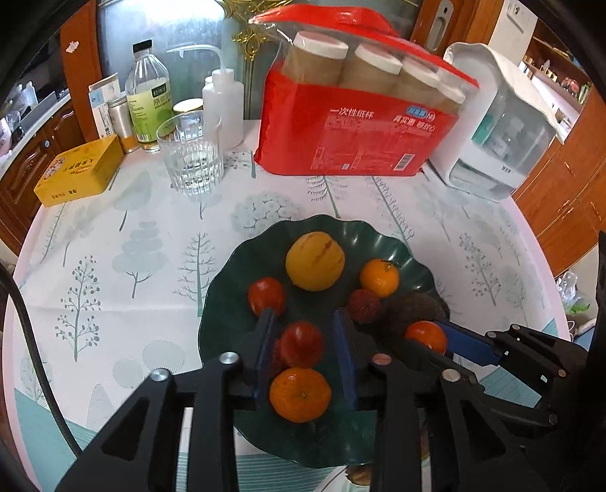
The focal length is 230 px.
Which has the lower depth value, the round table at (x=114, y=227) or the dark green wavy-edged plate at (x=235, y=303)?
The dark green wavy-edged plate is closer.
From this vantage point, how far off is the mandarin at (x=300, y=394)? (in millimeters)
Close to 143 mm.
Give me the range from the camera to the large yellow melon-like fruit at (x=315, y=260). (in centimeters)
It's roughly 18.7 cm from the lens.
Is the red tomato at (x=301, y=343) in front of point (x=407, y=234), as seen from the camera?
yes
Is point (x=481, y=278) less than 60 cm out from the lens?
yes
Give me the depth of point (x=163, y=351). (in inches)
Roughly 6.8 in from the viewpoint.
